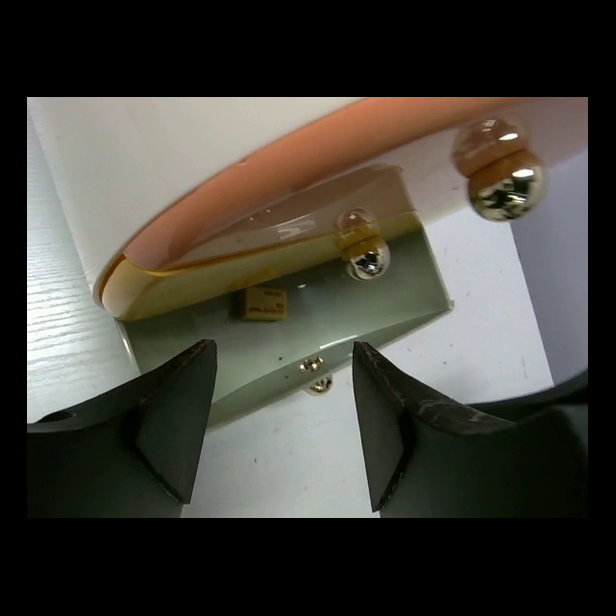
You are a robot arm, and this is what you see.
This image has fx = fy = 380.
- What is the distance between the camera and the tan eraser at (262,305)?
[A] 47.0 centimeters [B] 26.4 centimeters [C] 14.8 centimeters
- B
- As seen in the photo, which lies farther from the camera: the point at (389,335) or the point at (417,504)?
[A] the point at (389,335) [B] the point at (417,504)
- A
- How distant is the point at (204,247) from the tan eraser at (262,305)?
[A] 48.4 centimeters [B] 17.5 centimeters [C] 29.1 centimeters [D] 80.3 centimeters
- B
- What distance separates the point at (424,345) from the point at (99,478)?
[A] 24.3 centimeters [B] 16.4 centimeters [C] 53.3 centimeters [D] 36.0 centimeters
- D
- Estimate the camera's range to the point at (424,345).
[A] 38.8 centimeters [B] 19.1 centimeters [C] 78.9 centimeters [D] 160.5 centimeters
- A
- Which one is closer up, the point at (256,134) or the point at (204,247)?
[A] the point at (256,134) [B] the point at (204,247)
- A
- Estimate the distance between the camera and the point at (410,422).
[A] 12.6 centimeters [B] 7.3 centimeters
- B
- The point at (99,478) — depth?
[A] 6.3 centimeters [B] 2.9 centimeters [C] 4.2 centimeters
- A
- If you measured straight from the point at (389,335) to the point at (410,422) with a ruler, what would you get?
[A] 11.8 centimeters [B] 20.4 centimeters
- B
